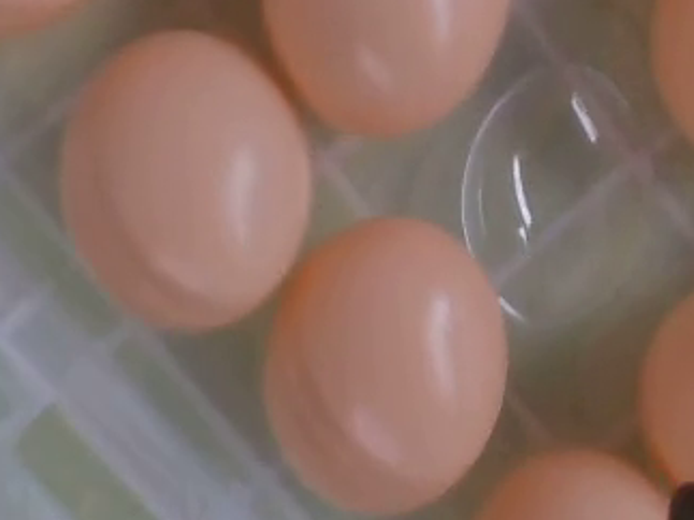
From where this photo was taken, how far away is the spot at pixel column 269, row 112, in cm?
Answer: About 22.8 cm.
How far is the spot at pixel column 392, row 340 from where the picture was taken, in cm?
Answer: I'd estimate 22.6 cm.
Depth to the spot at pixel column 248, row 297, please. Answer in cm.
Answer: It's about 22.7 cm away.
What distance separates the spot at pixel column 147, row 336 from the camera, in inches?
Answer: That's 10.3 in.
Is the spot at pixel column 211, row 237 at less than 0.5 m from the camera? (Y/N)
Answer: Y
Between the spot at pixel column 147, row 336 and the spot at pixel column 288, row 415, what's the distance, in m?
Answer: I get 0.043 m.
